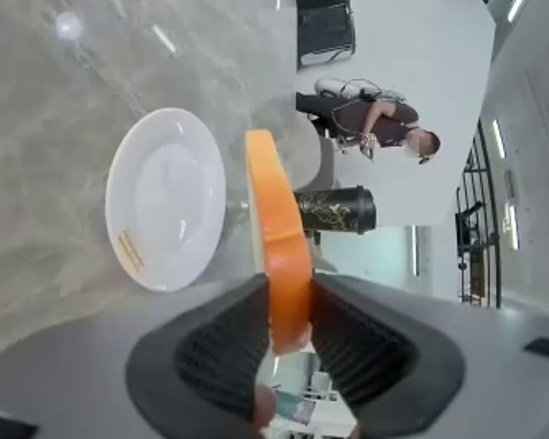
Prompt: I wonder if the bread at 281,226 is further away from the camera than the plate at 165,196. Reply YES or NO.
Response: NO

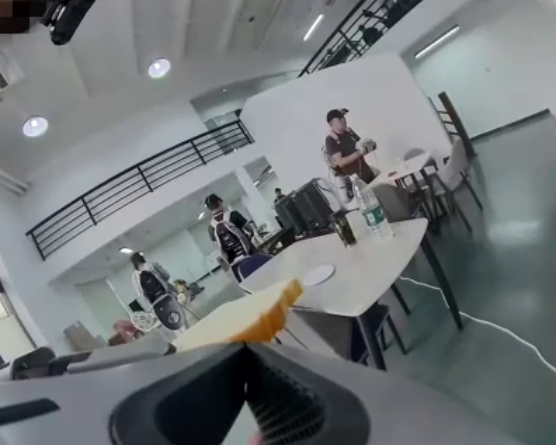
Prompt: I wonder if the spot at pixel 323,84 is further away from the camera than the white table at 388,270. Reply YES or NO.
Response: YES

